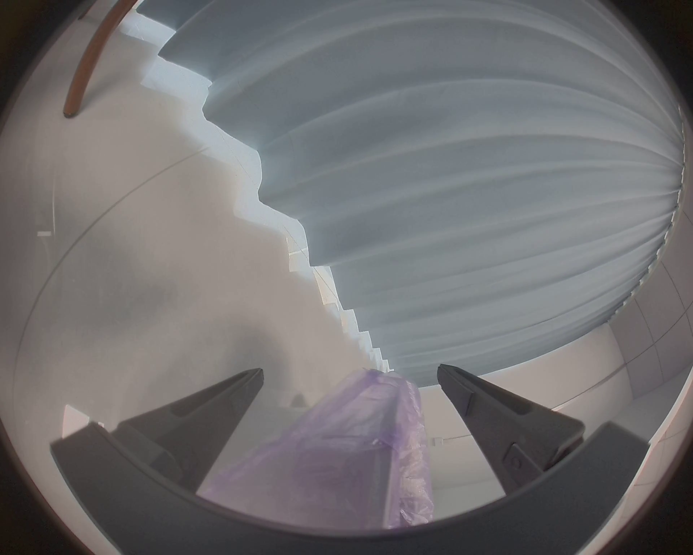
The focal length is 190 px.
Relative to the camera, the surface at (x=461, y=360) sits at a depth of 42.6 inches.
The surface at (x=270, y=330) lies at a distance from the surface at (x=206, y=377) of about 6.2 inches.
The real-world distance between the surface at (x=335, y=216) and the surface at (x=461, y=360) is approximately 48.6 inches.
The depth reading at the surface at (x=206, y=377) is 7.8 inches.
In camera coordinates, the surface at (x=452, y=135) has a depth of 9.3 inches.
